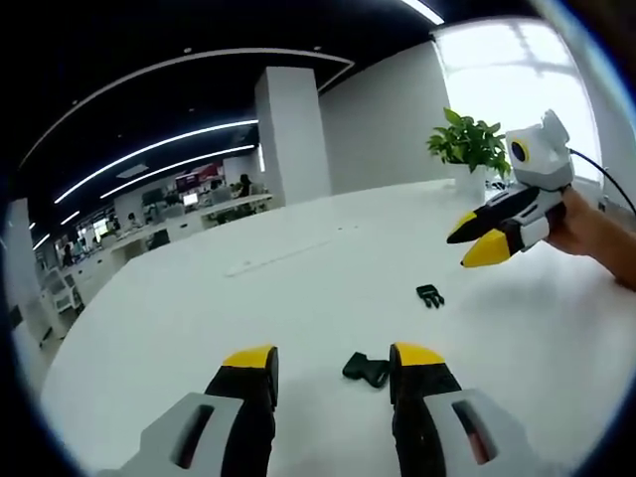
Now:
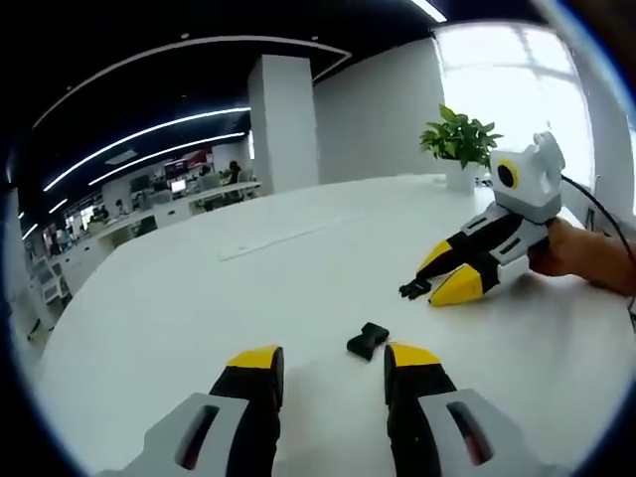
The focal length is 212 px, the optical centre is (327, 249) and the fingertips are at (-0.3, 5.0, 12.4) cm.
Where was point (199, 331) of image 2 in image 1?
[200, 346]
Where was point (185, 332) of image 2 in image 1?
[187, 346]
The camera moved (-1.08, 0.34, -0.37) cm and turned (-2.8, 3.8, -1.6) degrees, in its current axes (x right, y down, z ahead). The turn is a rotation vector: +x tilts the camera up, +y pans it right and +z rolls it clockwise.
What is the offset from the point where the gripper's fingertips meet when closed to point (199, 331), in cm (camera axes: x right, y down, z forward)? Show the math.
Same point in image 1: (200, 346)
Lens distortion: too large to triangulate
Estimated depth ≈ 16.0 cm
Right of the camera ≈ -11.9 cm
Down from the camera ≈ 7.6 cm
From the fingertips = (right, down, depth) - fingertips = (-11.9, 7.6, 16.0) - (-0.3, 5.0, 12.4) = (-11.6, 2.6, 3.6) cm
Between the fingers? no
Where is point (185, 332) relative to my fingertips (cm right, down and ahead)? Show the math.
Same point in image 1: (187, 346)
Lens distortion: too large to triangulate
Estimated depth ≈ 15.7 cm
Right of the camera ≈ -13.5 cm
Down from the camera ≈ 7.9 cm
From the fingertips = (right, down, depth) - fingertips = (-13.5, 7.9, 15.7) - (-0.3, 5.0, 12.4) = (-13.2, 2.9, 3.3) cm
Between the fingers? no
